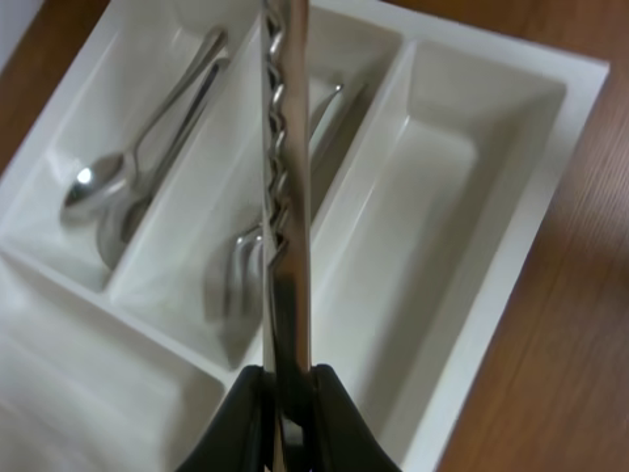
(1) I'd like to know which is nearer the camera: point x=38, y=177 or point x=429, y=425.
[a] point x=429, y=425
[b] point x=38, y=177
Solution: [a] point x=429, y=425
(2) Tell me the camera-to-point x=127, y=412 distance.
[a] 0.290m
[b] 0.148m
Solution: [a] 0.290m
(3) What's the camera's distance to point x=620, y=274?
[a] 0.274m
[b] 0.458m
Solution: [a] 0.274m
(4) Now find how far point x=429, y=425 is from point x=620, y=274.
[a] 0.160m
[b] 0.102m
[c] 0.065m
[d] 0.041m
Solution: [a] 0.160m
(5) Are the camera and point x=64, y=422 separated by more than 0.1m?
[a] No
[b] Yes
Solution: [b] Yes
